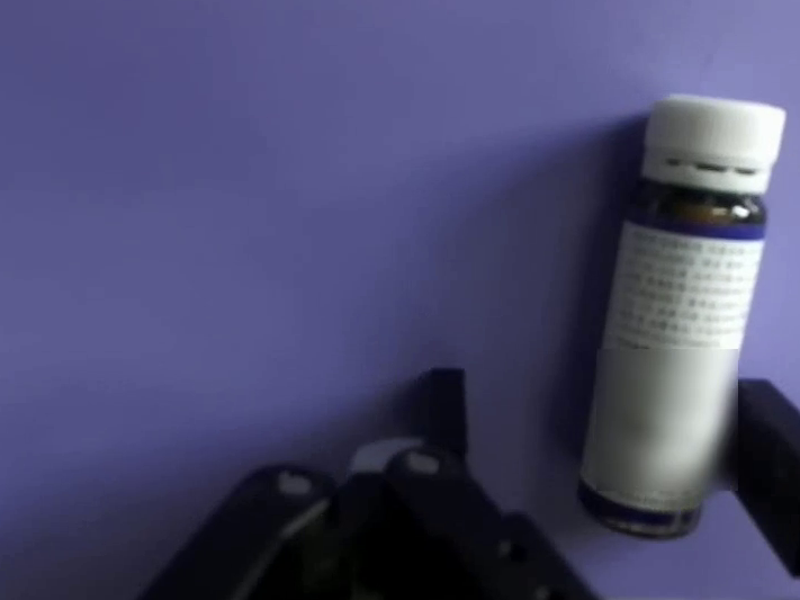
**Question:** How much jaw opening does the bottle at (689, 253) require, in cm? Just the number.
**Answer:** 2.3

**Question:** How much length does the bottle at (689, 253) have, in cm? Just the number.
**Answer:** 7.4

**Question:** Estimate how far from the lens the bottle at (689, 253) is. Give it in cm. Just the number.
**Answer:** 13.2

